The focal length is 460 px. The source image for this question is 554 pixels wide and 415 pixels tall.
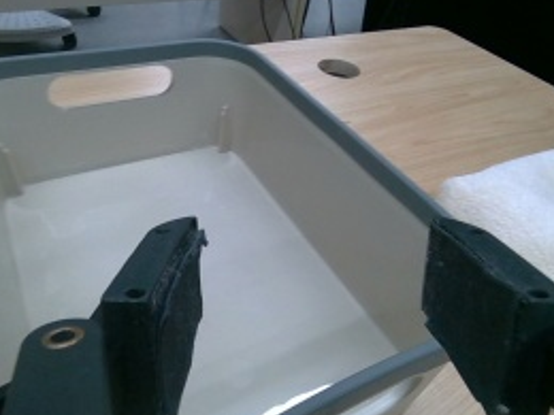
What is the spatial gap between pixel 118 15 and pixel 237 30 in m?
0.536

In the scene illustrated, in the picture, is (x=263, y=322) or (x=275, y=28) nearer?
(x=263, y=322)

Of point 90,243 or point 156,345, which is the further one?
point 90,243

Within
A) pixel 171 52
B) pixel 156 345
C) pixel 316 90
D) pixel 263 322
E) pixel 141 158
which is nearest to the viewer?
pixel 156 345

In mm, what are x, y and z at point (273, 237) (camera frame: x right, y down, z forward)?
(-2, 21, 317)

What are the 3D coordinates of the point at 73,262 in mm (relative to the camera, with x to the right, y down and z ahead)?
(-123, 34, 275)

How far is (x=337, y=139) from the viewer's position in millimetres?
266

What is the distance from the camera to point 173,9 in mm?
2202

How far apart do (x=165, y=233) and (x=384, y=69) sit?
521 millimetres

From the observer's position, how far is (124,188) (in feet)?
1.090

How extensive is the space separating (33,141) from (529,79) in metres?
0.567

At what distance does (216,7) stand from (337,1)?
2.241 ft

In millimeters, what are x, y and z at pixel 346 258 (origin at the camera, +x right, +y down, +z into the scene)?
(42, 31, 281)

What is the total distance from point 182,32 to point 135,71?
1.661m

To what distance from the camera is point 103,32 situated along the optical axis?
1884mm

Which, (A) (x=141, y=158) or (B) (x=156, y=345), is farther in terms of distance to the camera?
(A) (x=141, y=158)

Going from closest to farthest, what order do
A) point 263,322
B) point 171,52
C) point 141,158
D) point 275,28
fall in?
1. point 263,322
2. point 171,52
3. point 141,158
4. point 275,28

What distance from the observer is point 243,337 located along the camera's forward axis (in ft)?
0.831

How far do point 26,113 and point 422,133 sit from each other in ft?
1.120

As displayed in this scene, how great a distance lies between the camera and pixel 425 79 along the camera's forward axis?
0.550 metres

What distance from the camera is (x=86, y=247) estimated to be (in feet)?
0.935

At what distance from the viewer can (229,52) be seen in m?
0.335

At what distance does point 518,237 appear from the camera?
268 mm
